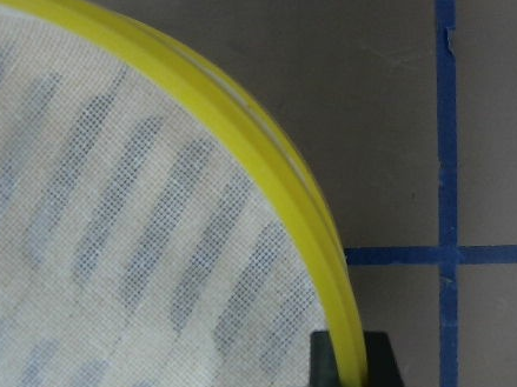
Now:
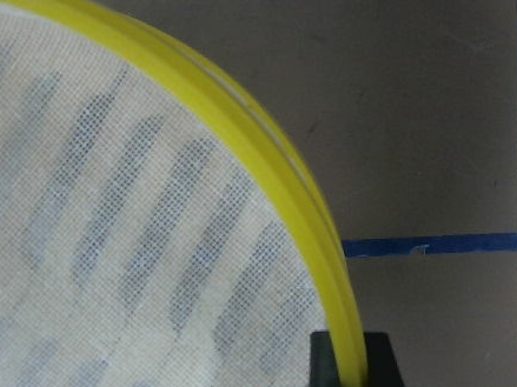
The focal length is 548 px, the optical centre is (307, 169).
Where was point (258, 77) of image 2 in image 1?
hidden
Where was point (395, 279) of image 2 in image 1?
hidden
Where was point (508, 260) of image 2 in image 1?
[426, 274]
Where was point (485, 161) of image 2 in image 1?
[404, 175]
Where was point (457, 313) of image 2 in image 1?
[376, 326]
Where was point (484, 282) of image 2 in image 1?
[403, 296]
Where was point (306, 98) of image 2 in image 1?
hidden
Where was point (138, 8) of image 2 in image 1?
hidden
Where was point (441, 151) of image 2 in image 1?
[359, 163]
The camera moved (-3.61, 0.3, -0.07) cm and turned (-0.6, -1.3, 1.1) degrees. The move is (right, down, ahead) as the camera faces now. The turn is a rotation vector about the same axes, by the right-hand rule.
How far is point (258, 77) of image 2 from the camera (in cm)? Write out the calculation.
In image 1: hidden, so can't triangulate
Depth ≈ 28.9 cm
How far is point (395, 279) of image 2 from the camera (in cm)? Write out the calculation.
In image 1: hidden, so can't triangulate
Depth ≈ 30.0 cm
